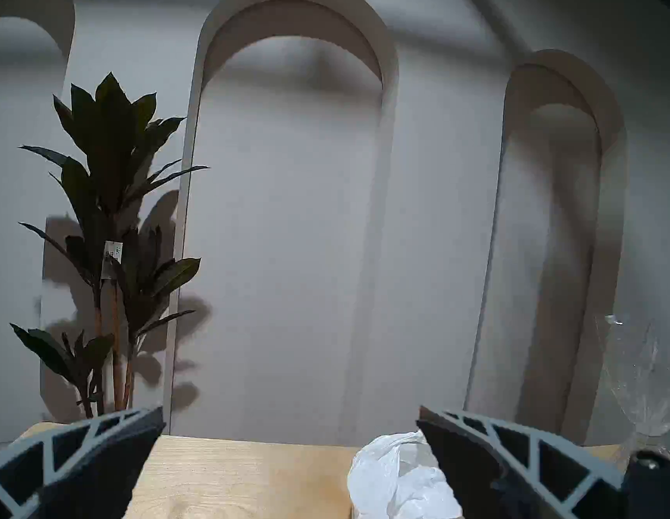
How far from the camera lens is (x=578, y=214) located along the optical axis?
2.007m

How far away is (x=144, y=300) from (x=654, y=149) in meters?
2.614

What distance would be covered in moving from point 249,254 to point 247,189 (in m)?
0.275

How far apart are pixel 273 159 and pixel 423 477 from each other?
1453 millimetres

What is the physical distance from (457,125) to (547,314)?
1.086 meters

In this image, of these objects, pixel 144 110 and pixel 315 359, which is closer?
pixel 144 110

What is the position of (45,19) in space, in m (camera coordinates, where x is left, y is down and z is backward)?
(1.259, -1.111, -1.420)

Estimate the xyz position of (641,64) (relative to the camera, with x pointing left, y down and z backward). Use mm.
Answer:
(-1734, -1129, -1916)

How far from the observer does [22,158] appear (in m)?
1.415

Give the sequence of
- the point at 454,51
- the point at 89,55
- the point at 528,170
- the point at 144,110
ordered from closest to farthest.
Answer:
the point at 144,110, the point at 89,55, the point at 454,51, the point at 528,170

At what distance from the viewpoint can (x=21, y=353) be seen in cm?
141.4

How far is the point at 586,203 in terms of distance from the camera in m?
2.022

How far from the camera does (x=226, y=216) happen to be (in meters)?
1.613

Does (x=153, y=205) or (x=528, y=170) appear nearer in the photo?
(x=153, y=205)

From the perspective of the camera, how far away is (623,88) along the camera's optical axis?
1869mm

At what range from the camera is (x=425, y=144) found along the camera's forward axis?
160.0 centimetres

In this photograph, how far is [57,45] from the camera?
1439mm

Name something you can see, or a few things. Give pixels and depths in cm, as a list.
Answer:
- bag (412,513): 38.6 cm
